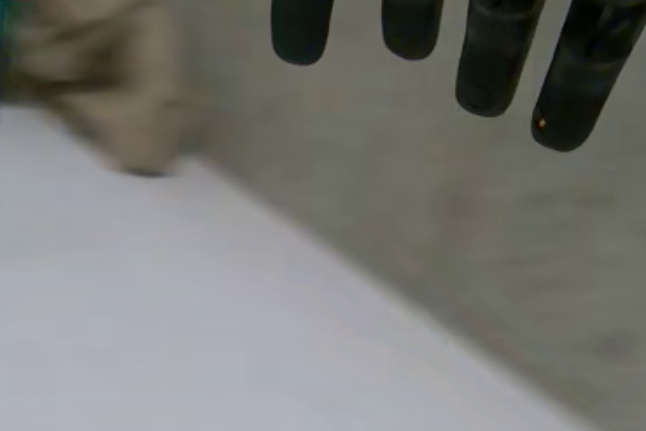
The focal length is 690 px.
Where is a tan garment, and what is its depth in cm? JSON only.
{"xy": [97, 55], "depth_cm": 69.8}
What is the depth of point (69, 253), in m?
0.466
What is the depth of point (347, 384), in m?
0.466
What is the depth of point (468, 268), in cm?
64.6
